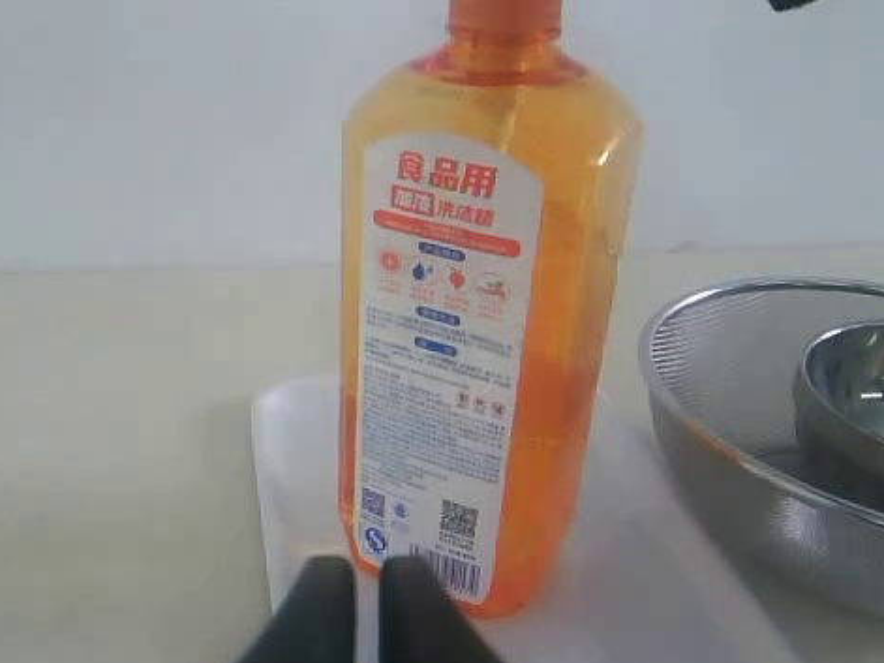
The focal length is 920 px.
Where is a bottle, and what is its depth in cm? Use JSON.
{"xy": [488, 164], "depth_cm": 28.5}
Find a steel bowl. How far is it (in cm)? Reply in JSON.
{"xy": [723, 352], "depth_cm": 48.2}
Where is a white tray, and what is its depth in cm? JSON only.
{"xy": [648, 643], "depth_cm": 37.4}
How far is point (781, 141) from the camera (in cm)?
67.1
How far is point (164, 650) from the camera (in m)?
0.36
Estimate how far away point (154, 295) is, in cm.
64.1
